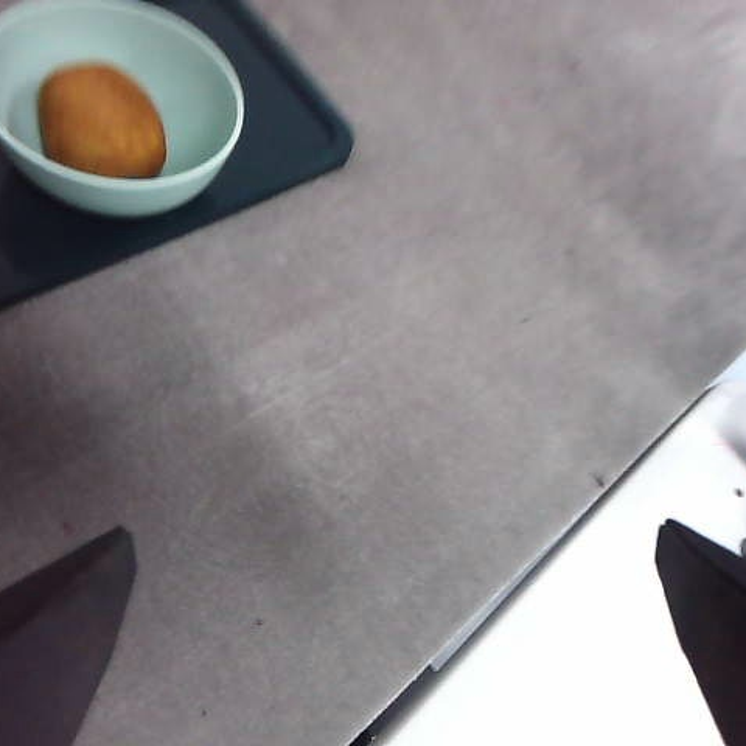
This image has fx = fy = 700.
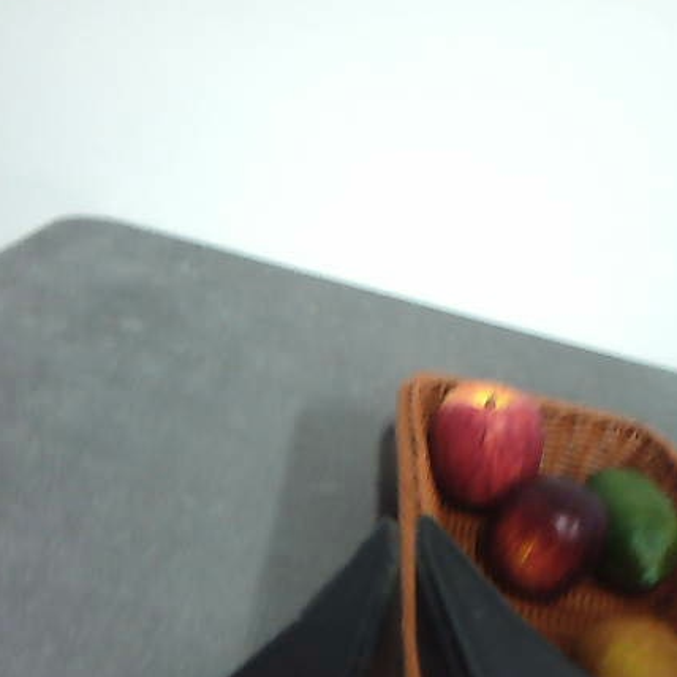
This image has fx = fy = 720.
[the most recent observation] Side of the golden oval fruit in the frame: right.
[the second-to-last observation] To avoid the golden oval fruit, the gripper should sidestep right.
